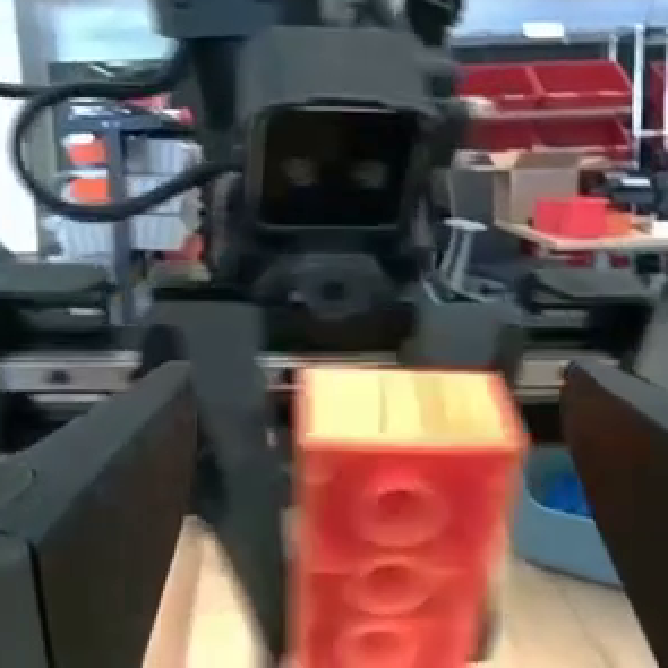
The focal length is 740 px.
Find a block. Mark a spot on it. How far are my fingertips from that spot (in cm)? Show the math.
Where the fingertips would meet: pixel (381, 388), depth ≈ 10.9 cm
Block: pixel (401, 492), depth ≈ 10.5 cm
Forward = object depth - fingertip depth = 10.5 - 10.9 = -0.4 cm
Right of the fingertips ≈ 0.3 cm
Down from the fingertips ≈ 1.5 cm
Distance = √(forward² + right² + down²) = √((-0.4)² + 0.3² + 1.5²) = 1.6 cm
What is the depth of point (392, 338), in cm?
20.5
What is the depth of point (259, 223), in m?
0.200
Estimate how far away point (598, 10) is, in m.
4.262
